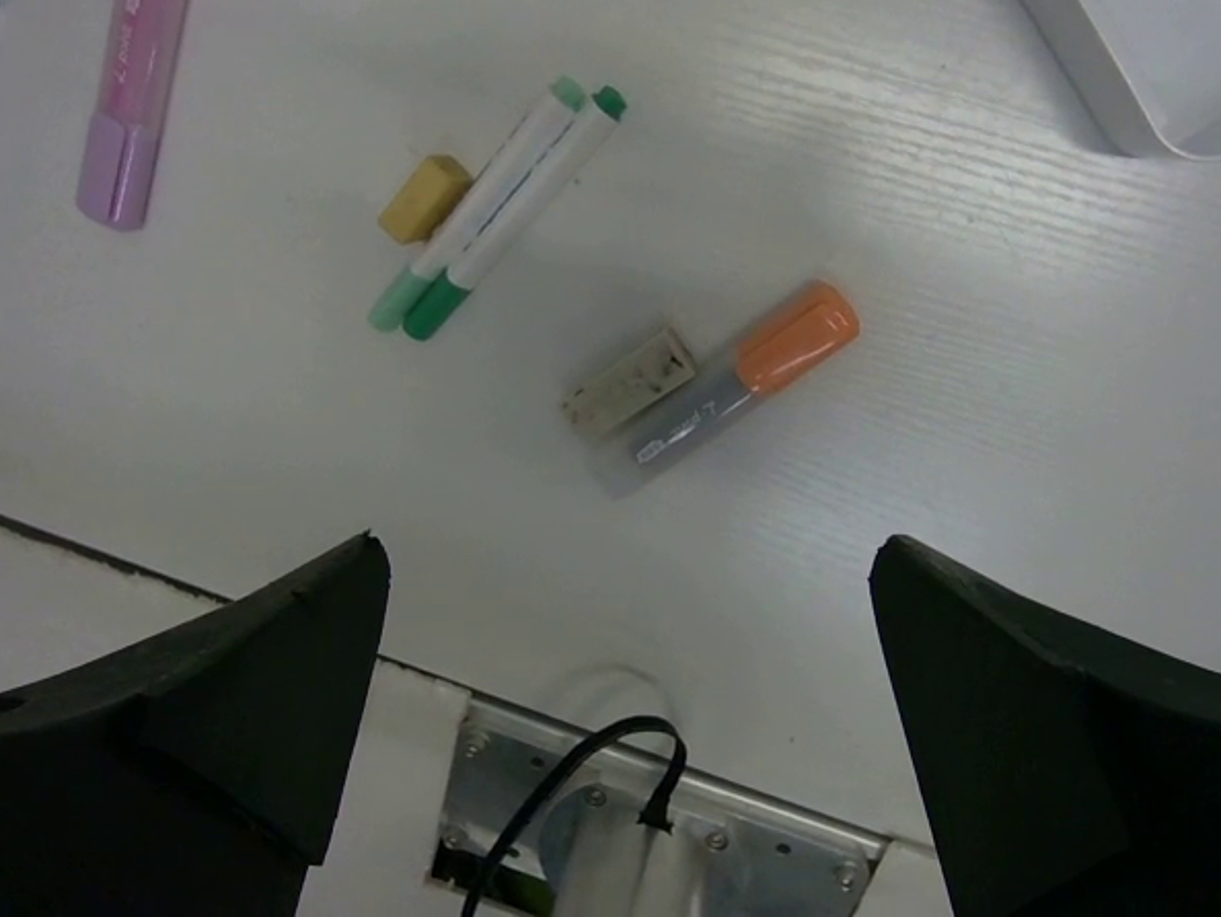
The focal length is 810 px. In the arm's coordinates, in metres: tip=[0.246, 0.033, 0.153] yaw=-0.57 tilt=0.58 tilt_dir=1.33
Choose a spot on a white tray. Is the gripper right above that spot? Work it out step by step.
White tray: at (1166, 21)
Going straight down, the gripper lands at: (723, 357)
Error right in the image: about 0.133 m
Error up in the image: about 0.110 m
Image right, in the arm's axes = (cos(yaw), sin(yaw)) = (cos(-0.57), sin(-0.57)) = (0.842, -0.540)
Image up, in the arm's axes = (-sin(yaw), cos(yaw)) = (0.540, 0.842)
Move = error right * image right + error up * image up = 0.133 * (0.842, -0.540) + 0.110 * (0.540, 0.842) = (0.171, 0.021) m
New position = tip + move = (0.246, 0.033) + (0.171, 0.021) = (0.417, 0.054) m
Length of the move = sqrt(0.171^2 + 0.021^2) = 0.172 m
Lined up (within 0.02 m)? 0.172 >= 0.02, so no
